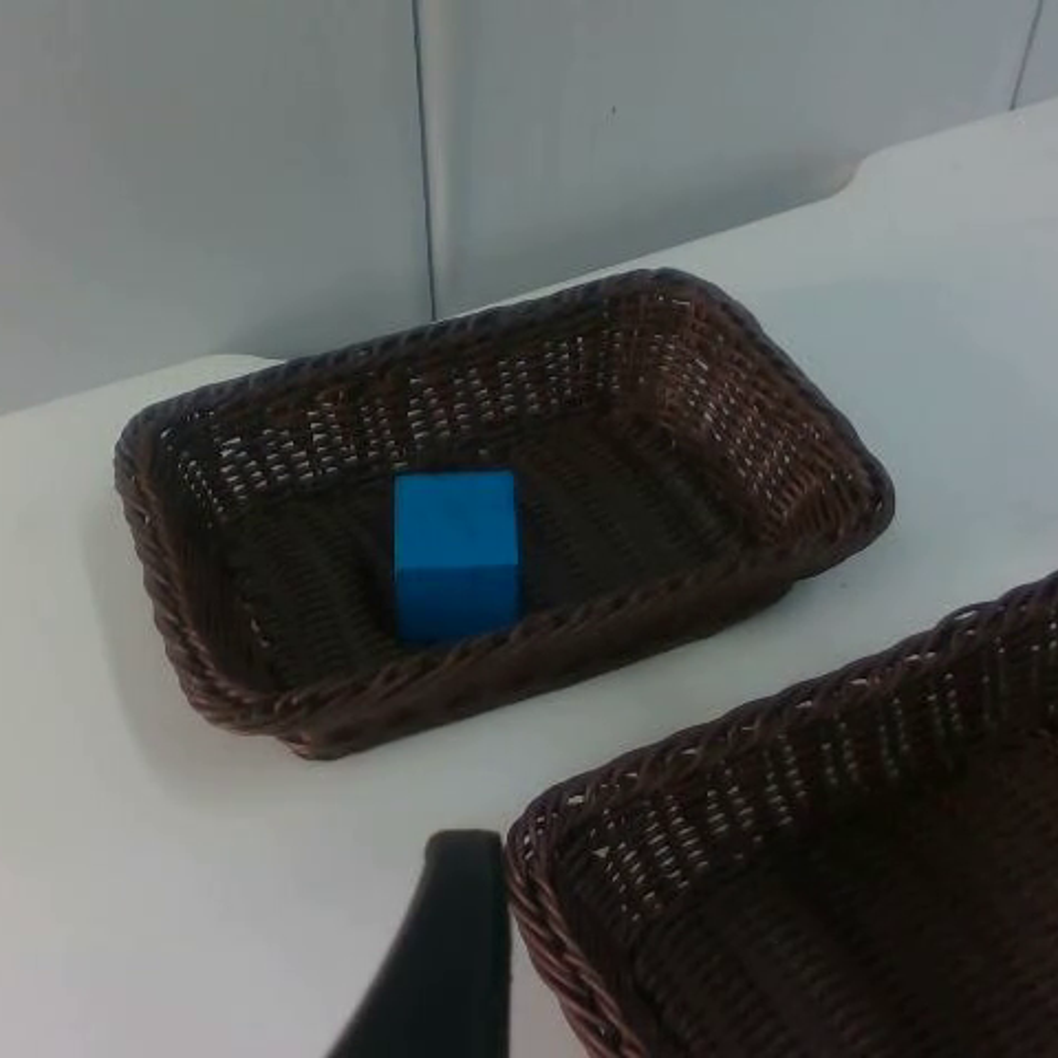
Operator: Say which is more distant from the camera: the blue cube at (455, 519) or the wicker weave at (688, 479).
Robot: the wicker weave
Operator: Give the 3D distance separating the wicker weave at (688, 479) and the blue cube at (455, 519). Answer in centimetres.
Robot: 14.0 centimetres
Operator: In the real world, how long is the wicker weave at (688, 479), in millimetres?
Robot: 294 millimetres
